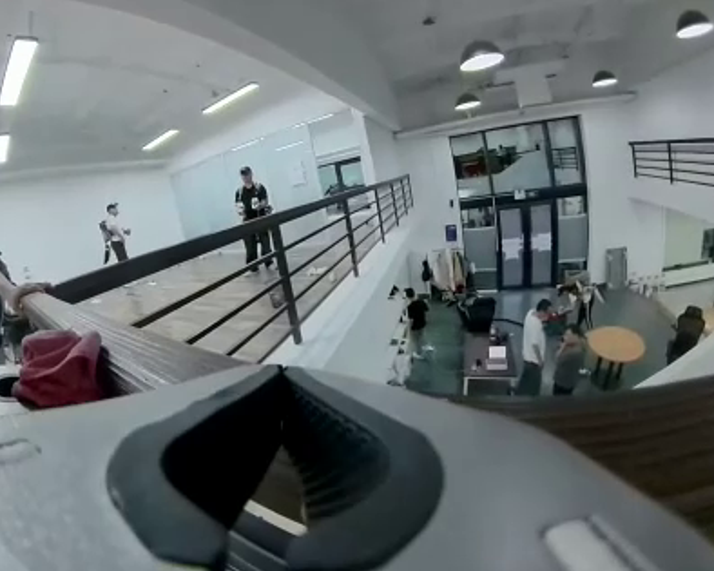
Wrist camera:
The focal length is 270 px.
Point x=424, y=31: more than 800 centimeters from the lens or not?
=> Nope.
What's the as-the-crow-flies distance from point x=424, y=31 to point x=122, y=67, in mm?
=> ~4915 millimeters.
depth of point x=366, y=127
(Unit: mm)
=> ~4085 millimeters.
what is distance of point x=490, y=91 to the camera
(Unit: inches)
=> ~192.3 inches.
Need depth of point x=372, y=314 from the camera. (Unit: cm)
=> ~259.6 centimeters.
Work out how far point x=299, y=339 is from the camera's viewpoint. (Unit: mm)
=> ~1818 millimeters.
